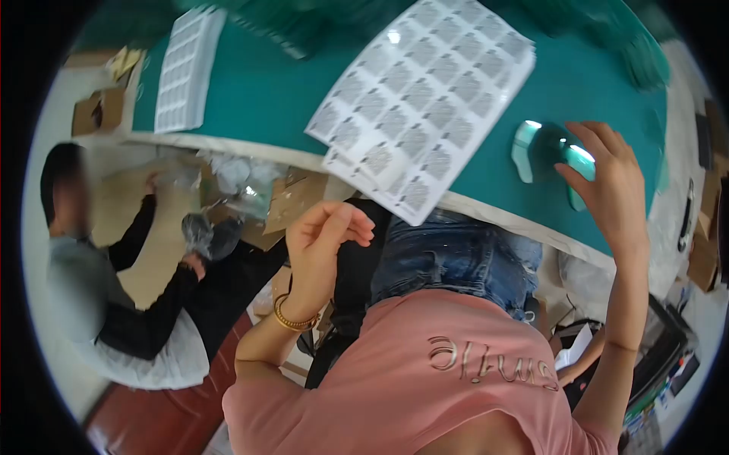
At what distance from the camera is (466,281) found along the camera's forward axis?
319 mm

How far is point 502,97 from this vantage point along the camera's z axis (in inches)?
7.83

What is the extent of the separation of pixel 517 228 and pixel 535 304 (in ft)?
0.970

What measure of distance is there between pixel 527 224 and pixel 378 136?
0.215 metres

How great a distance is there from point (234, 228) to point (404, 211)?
0.617 meters

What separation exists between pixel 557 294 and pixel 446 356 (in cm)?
163.8

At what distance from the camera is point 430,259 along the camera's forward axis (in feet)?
1.146

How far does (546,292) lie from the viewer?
127.5cm

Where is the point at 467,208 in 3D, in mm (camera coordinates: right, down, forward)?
(106, -26, 269)

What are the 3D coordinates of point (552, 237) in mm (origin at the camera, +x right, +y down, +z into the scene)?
(235, 9, 257)

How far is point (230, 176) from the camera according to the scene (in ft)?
2.330

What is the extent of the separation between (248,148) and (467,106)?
0.974ft

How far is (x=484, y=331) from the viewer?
187 millimetres

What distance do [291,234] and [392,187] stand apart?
118 mm

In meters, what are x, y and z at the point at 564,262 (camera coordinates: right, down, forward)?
(0.875, 0.152, 0.848)

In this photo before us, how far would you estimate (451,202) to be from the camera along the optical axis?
27.0cm

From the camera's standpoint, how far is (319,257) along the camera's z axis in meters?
0.199

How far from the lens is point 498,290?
324 mm
